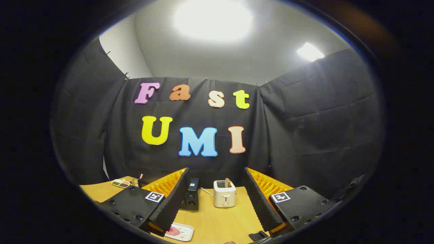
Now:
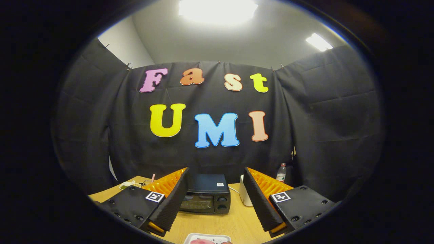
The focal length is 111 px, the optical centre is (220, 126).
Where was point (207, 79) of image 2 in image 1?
[193, 95]
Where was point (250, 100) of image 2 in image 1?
[231, 115]
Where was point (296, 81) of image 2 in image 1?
[276, 97]
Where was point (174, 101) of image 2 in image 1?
[163, 114]
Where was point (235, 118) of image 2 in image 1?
[215, 132]
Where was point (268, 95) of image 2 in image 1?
[248, 110]
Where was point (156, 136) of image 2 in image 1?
[146, 143]
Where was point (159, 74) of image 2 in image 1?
[152, 88]
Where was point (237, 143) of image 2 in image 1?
[215, 154]
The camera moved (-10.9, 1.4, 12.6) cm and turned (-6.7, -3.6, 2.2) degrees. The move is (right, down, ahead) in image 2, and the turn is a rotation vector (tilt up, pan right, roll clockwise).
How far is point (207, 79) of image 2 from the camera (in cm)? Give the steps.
In image 1: (193, 95)
Lens distortion: too large to triangulate
Depth by eye ≈ 99.9 cm
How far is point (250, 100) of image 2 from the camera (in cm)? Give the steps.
In image 1: (231, 115)
Lens distortion: too large to triangulate
Depth by eye ≈ 100.3 cm
